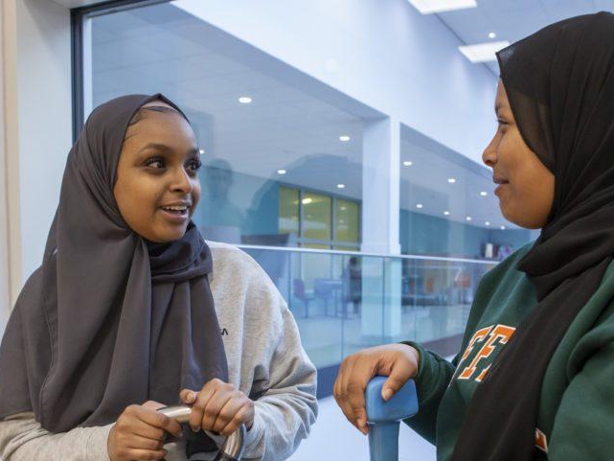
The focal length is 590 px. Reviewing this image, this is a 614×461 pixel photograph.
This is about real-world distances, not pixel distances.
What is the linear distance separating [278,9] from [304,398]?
2.82 m

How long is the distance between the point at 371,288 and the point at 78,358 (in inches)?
117

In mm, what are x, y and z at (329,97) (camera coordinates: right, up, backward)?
(165, 974, -4333)

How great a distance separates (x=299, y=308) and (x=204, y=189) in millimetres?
982

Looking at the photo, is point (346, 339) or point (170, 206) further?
point (346, 339)

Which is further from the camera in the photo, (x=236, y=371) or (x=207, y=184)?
(x=207, y=184)

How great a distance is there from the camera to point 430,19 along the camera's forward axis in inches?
81.4

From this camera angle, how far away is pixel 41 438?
1.09 m

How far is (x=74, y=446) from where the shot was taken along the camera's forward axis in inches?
40.8

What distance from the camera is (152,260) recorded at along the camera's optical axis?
120 centimetres

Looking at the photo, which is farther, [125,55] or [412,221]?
[412,221]

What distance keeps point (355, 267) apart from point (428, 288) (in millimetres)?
609

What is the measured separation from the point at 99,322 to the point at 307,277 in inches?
89.4

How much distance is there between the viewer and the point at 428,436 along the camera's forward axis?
1.06 m

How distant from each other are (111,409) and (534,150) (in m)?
0.83

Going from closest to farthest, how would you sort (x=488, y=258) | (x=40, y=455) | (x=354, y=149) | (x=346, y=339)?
(x=40, y=455), (x=488, y=258), (x=346, y=339), (x=354, y=149)

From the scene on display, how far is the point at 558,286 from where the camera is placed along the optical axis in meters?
0.71

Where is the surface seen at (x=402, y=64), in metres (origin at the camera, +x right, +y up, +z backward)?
(0.55, 0.94, -3.33)

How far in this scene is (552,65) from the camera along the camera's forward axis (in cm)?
73

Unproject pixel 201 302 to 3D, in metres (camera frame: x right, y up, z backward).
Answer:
(-0.21, -0.14, -1.18)

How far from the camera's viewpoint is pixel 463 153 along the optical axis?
259cm

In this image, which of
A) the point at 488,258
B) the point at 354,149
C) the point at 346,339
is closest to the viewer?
the point at 488,258

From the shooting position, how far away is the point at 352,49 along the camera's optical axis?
385 cm
